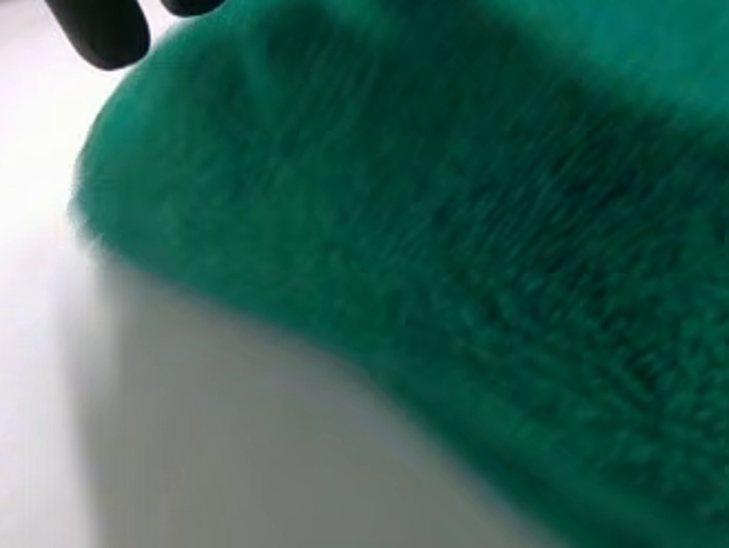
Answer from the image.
the surface at (1, 116) minus the surface at (40, 287) depth: 11 cm
measured distance the surface at (18, 72) to the surface at (1, 116): 5 cm
distance from camera to the surface at (65, 87): 47 cm
real distance the surface at (18, 515) to the surface at (40, 287): 10 cm
